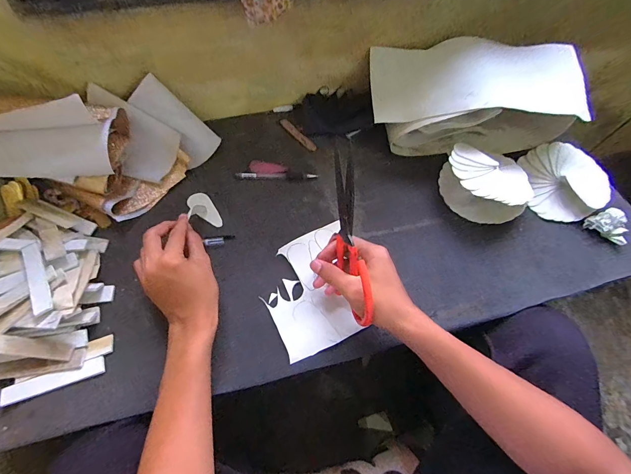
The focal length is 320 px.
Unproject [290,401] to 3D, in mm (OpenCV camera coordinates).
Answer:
(-71, 449, 864)

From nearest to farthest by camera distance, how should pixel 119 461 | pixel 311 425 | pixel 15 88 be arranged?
pixel 119 461
pixel 15 88
pixel 311 425

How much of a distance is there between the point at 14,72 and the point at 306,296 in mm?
505

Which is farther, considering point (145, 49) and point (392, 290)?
point (145, 49)

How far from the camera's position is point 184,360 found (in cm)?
34.6

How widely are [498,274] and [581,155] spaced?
26.1 cm

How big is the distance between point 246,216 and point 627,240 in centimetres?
58.5

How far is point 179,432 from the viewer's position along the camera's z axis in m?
0.315

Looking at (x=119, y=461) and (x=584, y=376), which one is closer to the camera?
(x=119, y=461)

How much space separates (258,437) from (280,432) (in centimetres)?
5.8

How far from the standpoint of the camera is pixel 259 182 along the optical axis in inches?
20.46

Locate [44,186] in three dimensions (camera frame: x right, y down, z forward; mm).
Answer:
(-426, -78, 481)

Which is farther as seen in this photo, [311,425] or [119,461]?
[311,425]

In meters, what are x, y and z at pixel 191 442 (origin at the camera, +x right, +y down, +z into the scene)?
(-0.127, 0.210, 0.318)

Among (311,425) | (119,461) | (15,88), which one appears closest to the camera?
(119,461)

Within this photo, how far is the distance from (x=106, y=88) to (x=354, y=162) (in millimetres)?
405

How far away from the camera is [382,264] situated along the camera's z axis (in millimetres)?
369

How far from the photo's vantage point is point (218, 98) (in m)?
0.531

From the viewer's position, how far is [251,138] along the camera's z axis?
1.834 feet

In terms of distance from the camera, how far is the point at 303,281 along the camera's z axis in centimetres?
44.9

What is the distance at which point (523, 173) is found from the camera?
523 mm

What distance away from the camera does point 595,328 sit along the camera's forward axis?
0.931 m

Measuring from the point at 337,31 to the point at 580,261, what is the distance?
52.1 centimetres
